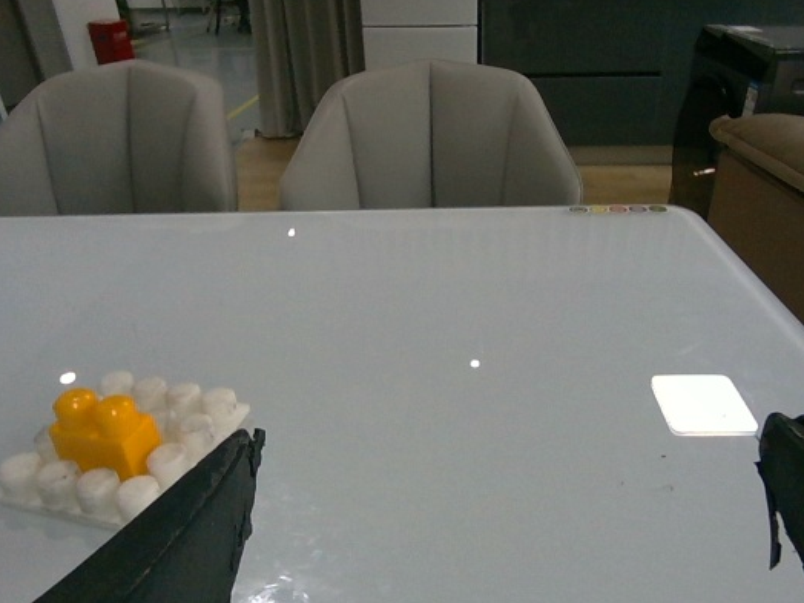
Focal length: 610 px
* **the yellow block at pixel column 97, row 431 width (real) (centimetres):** 6.7
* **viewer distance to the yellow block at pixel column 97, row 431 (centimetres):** 40.7
